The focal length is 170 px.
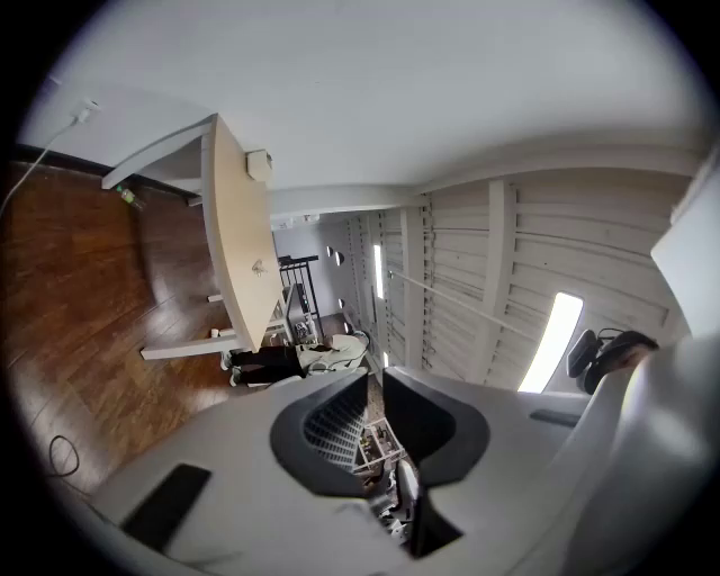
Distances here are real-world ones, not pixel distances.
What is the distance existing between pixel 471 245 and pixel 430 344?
6.517ft

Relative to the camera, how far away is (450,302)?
7.577ft

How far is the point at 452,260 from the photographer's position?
2119 millimetres

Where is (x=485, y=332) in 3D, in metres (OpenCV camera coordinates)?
(1.250, 0.518, 1.578)

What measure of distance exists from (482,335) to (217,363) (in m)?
2.60

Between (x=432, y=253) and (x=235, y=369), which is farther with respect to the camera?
(x=432, y=253)

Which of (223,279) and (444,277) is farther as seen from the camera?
(444,277)

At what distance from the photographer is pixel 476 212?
1601mm

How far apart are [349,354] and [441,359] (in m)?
2.13

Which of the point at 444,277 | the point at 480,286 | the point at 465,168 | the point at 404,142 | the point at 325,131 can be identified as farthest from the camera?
the point at 444,277

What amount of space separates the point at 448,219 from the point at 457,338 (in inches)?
66.33

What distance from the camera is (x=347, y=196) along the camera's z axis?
1830 mm

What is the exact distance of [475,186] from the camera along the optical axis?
58.86 inches

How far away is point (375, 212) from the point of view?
3890 mm

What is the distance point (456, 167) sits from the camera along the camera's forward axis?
1.18 metres

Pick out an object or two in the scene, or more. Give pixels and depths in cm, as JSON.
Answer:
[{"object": "wooden table", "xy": [239, 224], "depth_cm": 61.6}]

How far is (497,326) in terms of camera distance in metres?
1.56

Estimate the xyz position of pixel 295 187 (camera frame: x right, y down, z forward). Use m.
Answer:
(-0.747, -0.990, 1.516)
